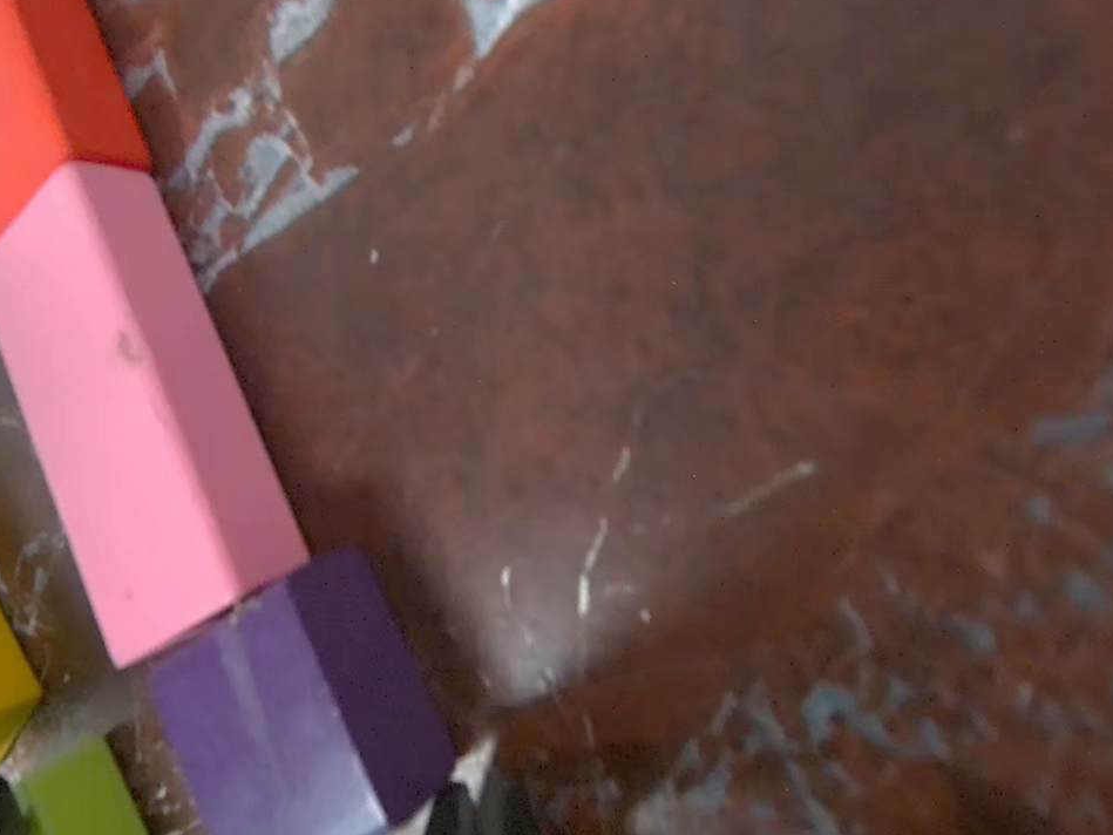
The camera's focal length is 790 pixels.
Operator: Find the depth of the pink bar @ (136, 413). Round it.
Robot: 4 in
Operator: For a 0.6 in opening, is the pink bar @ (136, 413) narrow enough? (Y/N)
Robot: N
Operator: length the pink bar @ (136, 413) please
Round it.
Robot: 2 in
